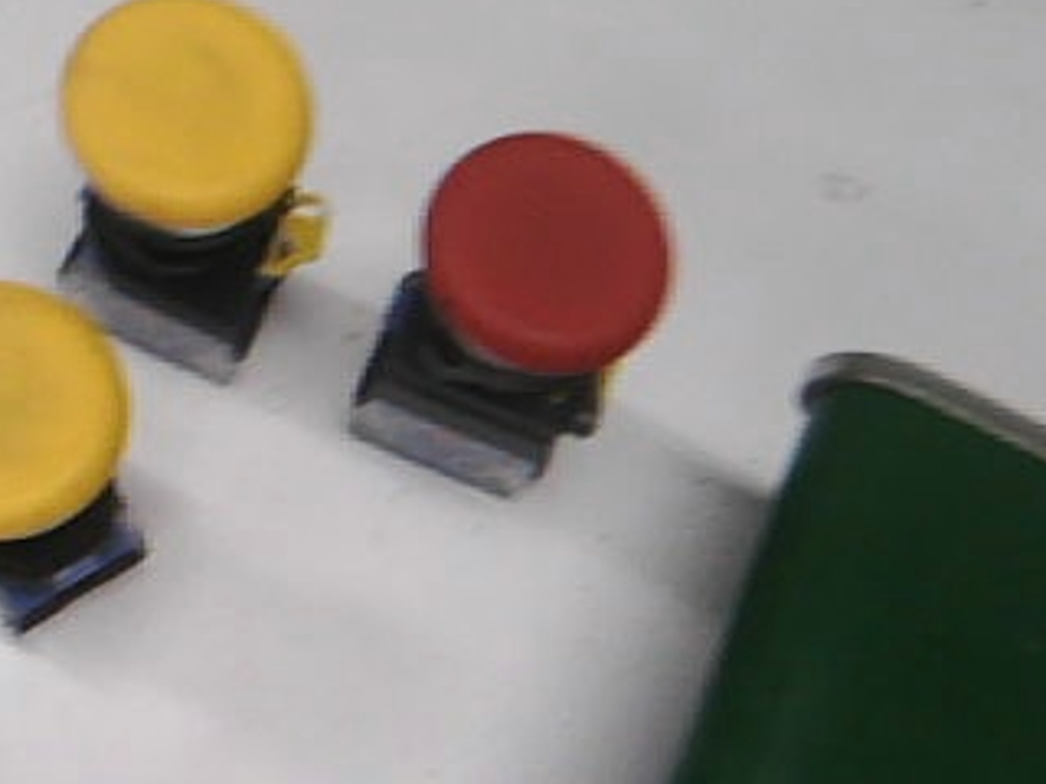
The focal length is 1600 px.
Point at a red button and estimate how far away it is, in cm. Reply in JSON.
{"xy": [544, 233], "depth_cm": 23.9}
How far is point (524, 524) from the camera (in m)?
0.307
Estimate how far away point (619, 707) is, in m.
0.299
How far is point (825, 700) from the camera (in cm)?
23.3
